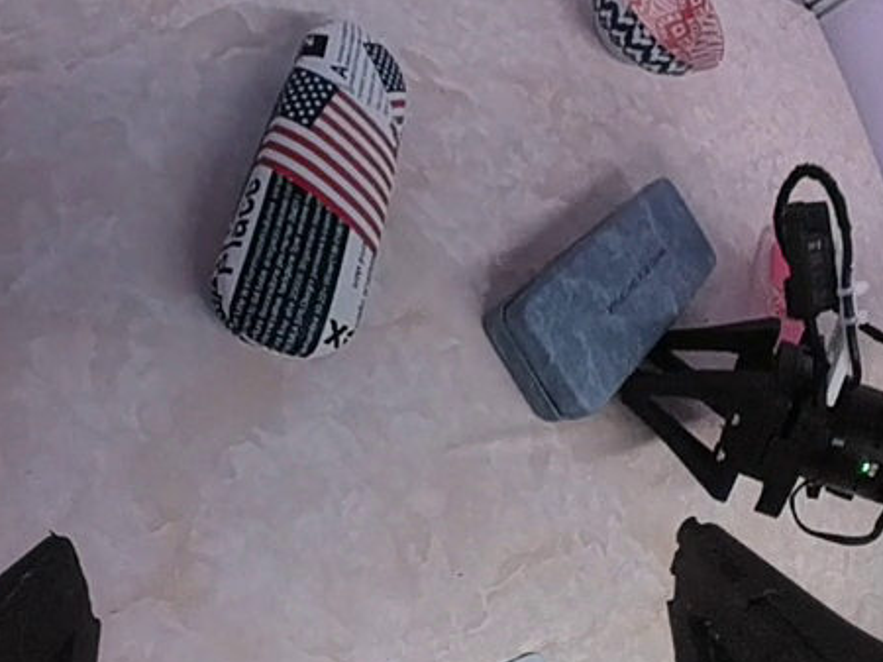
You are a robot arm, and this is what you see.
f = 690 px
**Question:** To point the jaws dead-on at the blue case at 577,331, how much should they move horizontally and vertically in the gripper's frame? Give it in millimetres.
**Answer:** 99 millimetres to the right, 97 millimetres down

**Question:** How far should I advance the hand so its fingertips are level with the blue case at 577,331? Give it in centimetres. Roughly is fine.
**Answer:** 21 centimetres

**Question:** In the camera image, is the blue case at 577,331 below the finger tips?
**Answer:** no

